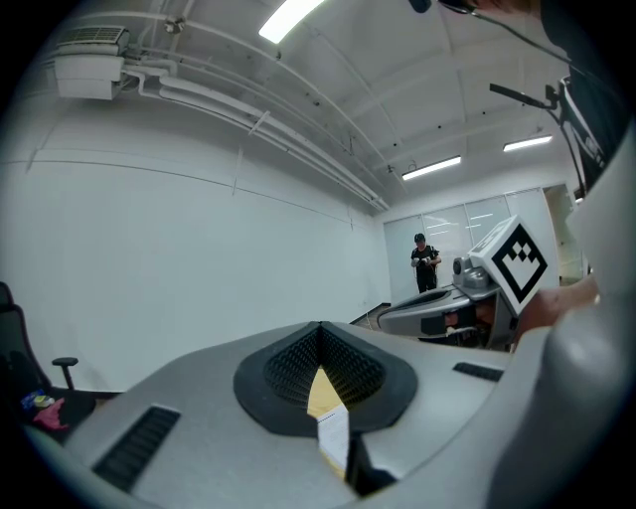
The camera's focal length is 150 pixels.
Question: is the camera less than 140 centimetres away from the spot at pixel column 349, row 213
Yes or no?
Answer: no

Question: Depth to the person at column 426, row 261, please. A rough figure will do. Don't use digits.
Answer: two hundred twenty-six centimetres

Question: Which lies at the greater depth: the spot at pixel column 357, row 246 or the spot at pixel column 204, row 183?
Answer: the spot at pixel column 357, row 246

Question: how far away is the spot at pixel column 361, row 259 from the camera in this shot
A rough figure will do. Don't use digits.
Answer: three hundred seventeen centimetres

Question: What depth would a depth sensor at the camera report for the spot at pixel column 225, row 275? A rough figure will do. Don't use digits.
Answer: one hundred thirty-one centimetres

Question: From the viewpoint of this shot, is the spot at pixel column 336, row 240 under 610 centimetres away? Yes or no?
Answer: yes

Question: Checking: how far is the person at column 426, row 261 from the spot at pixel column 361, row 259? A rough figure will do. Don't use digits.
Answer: one hundred thirty-one centimetres

